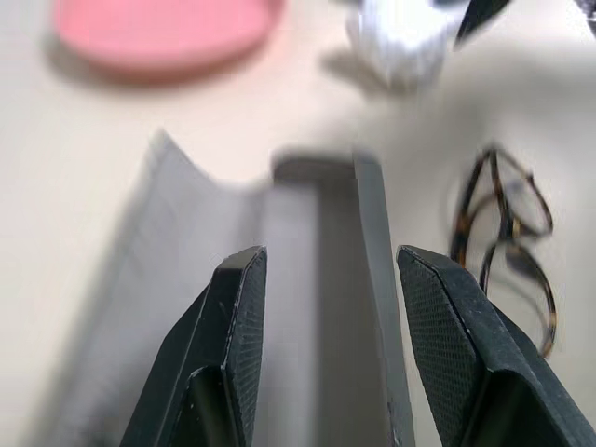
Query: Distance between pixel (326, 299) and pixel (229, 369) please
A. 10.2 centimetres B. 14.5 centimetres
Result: A. 10.2 centimetres
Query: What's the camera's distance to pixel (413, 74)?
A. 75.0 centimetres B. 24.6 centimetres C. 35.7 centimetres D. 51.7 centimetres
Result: B. 24.6 centimetres
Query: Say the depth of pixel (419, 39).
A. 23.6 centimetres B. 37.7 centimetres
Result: A. 23.6 centimetres
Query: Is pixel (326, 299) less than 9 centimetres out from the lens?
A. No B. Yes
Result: A. No
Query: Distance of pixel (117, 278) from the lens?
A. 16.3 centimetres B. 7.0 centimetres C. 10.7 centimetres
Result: A. 16.3 centimetres
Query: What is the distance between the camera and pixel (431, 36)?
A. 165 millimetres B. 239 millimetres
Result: B. 239 millimetres
